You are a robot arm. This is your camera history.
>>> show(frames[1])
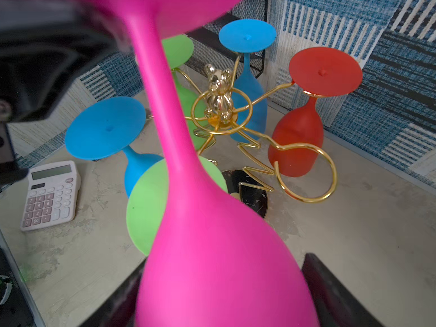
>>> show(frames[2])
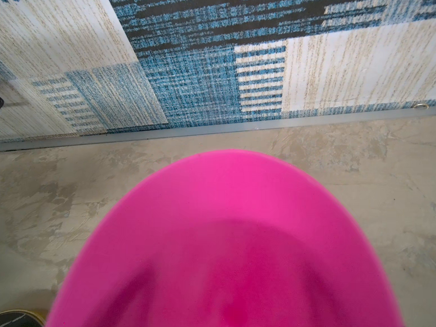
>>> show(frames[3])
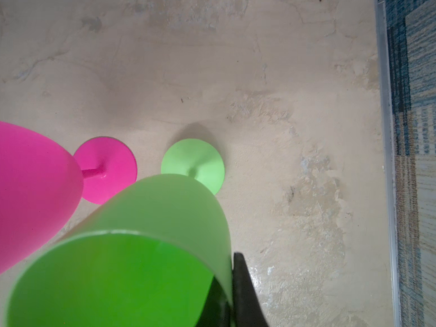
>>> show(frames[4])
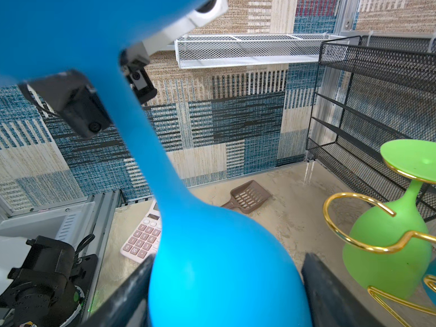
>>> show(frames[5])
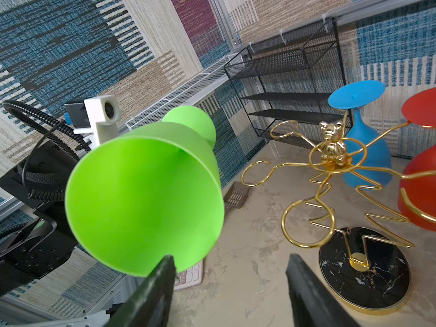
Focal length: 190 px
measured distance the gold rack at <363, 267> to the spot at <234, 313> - 29.5 centimetres
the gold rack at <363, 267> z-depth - 35.6 centimetres
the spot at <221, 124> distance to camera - 80.6 centimetres
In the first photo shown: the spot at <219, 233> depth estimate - 5.7 centimetres
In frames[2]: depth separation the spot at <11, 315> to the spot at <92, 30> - 5.3 centimetres
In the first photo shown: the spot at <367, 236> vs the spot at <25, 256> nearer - The spot at <367, 236>
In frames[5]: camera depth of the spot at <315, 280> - 7.3 centimetres
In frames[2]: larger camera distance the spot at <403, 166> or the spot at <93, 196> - The spot at <93, 196>
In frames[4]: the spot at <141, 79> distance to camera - 16.3 centimetres
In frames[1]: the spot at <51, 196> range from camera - 49.8 centimetres
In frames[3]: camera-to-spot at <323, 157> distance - 25.0 centimetres
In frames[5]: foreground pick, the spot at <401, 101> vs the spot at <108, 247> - The spot at <108, 247>
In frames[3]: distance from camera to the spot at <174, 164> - 22.9 centimetres
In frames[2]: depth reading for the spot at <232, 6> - 22.0 centimetres
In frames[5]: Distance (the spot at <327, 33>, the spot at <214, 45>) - 41.8 centimetres
